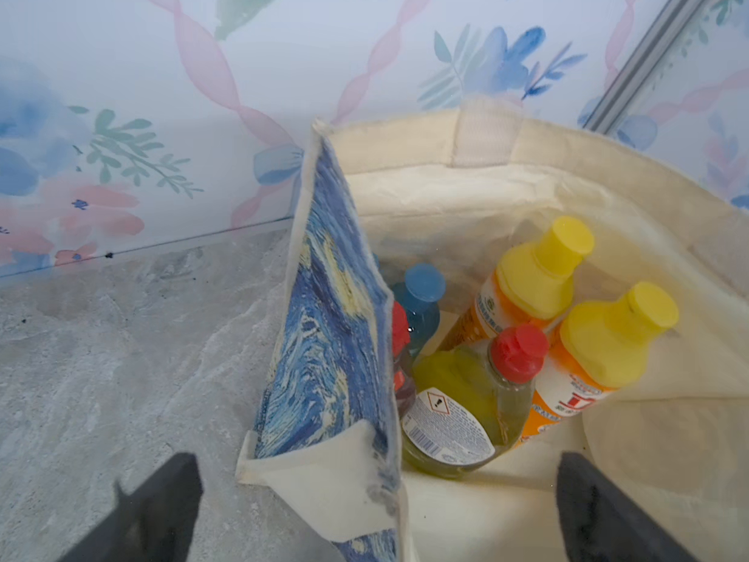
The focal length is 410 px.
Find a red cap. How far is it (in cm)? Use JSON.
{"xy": [519, 348], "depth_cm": 24.1}
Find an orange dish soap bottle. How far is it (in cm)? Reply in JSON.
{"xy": [527, 293], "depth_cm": 27.2}
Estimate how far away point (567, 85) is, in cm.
61.8
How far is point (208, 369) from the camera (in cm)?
38.9
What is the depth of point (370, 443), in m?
0.208
